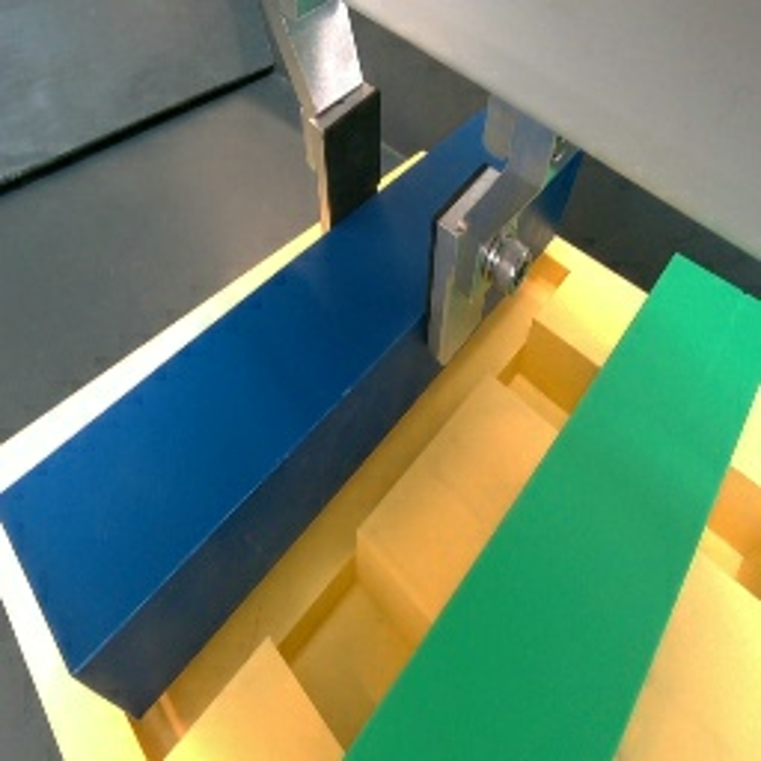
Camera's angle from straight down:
42°
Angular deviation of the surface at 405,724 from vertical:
88°
